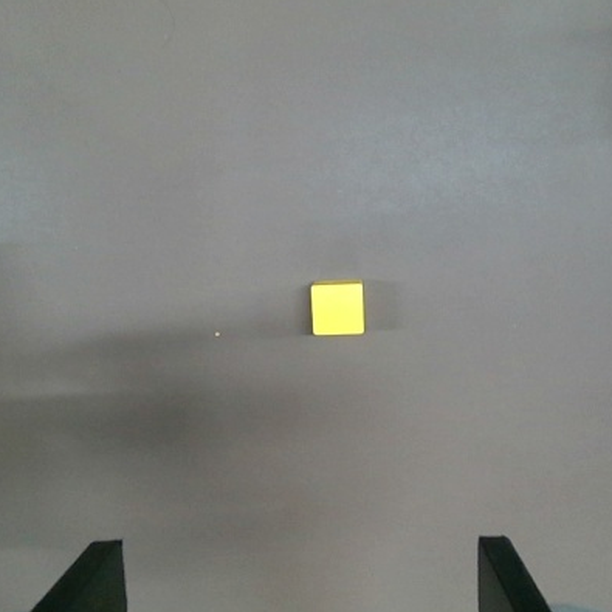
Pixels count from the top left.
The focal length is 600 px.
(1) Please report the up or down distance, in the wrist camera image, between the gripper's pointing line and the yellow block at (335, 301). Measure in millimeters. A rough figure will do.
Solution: 40 mm up
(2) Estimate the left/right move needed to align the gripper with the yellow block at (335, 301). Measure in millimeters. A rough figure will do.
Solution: 9 mm right
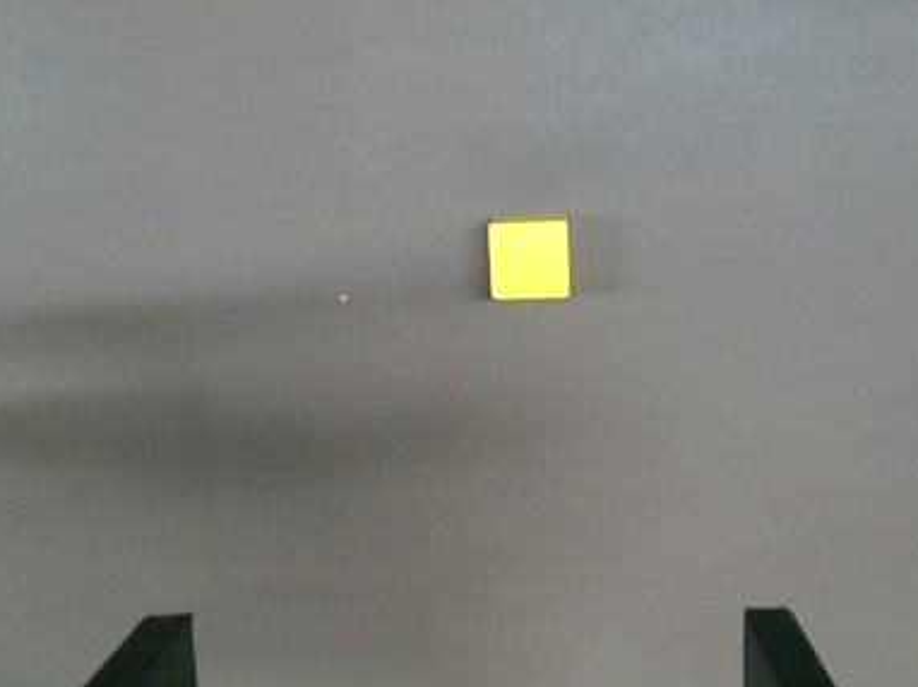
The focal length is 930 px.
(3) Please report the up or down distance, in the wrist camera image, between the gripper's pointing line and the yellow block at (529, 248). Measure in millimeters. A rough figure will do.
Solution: 36 mm up
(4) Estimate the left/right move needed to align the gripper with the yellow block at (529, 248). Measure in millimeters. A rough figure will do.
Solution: 13 mm right
